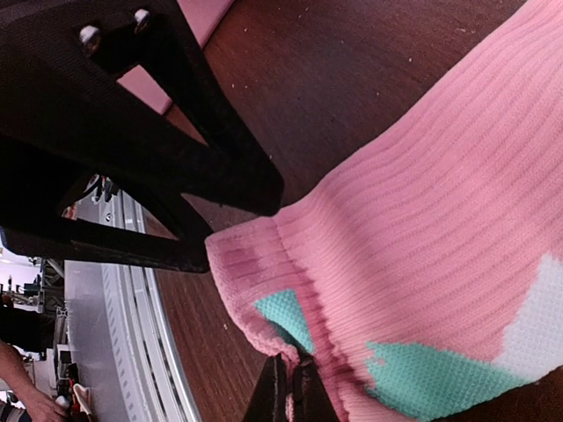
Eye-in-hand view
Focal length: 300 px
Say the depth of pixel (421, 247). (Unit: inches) It's about 2.9 in away.
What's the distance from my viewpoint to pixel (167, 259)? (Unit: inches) Pixel (167, 259) sits about 3.6 in away.
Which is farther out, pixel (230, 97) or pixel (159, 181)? Pixel (230, 97), it's more distant.
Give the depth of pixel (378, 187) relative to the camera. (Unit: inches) It's about 3.4 in away.
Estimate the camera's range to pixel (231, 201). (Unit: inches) About 2.9 in from the camera.
